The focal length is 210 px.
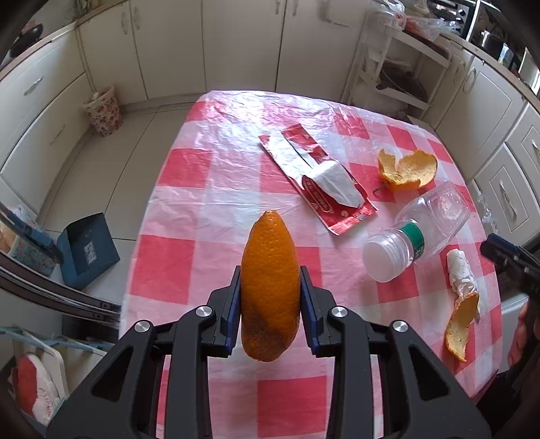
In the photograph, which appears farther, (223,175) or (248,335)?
(223,175)

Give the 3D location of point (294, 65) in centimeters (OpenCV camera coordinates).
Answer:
(12.6, -75.7, 81.4)

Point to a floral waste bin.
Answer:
[103,111]

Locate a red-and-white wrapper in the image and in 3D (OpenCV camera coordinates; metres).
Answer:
(321,182), at (0.051, -0.035, 0.195)

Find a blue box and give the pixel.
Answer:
(88, 252)

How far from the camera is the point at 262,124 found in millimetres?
260

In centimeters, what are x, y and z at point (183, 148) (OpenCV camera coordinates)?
(-10.3, -8.6, 22.8)

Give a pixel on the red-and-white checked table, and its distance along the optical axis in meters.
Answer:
(189, 257), 0.166 meters

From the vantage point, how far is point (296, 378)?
0.124 meters

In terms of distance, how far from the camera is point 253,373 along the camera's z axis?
12.4 centimetres

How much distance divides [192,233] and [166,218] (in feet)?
0.105

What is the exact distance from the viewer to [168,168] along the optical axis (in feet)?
0.689

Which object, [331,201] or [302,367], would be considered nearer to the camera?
[302,367]

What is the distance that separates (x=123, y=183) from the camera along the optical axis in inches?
28.26

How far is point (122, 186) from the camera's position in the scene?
710 millimetres

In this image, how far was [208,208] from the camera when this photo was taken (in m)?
0.191

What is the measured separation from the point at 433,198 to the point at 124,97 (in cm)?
142.7

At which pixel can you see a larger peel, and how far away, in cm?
[407, 169], 24.2 cm

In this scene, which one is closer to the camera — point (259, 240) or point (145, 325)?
point (145, 325)

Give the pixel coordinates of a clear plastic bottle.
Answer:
(419, 233)

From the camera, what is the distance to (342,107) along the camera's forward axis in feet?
1.012

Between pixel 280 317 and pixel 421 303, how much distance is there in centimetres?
17.3

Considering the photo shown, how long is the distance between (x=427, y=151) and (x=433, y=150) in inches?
1.19
